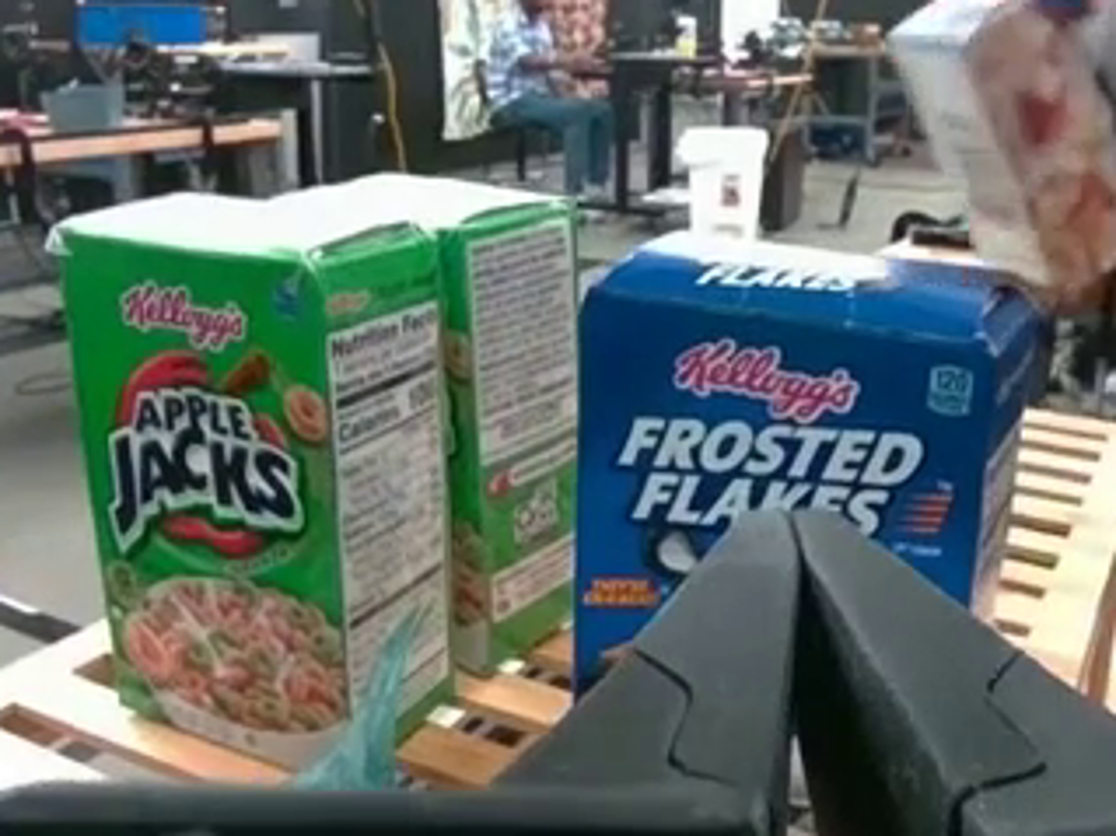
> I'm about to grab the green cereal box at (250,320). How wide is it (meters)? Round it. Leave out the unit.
0.08
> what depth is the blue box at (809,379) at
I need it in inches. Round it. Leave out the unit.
8
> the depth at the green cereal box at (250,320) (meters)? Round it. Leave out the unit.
0.23
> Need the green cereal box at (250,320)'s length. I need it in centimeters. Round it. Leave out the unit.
13
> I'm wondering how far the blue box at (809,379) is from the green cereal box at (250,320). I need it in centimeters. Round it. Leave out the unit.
12
